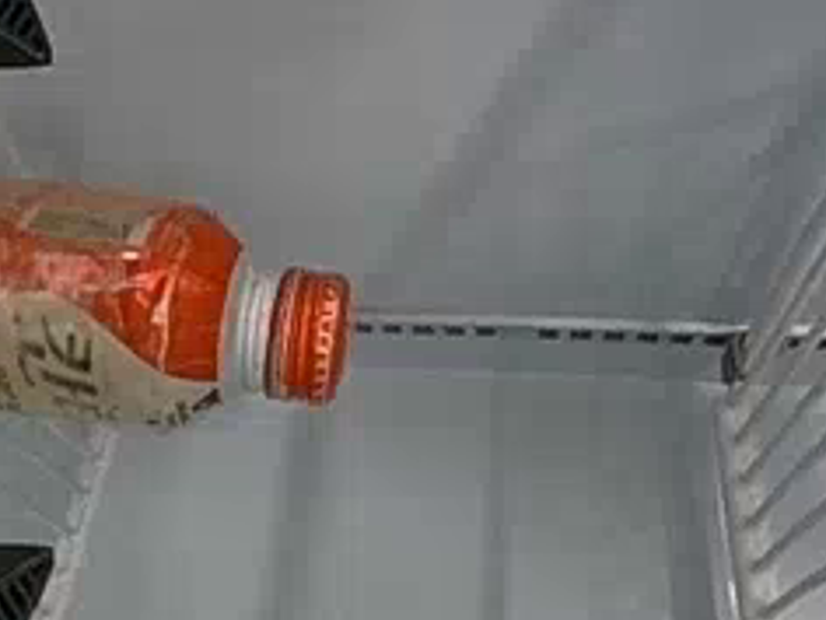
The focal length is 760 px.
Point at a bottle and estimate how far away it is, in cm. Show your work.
Pixel: (57, 299)
Opposite edges: (85, 415), (109, 192)
Span in the image = sqrt((109 - 85)^2 + (415 - 192)^2) = 224 px
Physical span ≈ 5.9 cm
Depth = focal length * physical span / span in the image = 760 * 5.9 / 224 = 20.0 cm
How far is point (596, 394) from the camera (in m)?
0.36
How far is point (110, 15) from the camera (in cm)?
22.9
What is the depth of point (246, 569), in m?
0.34
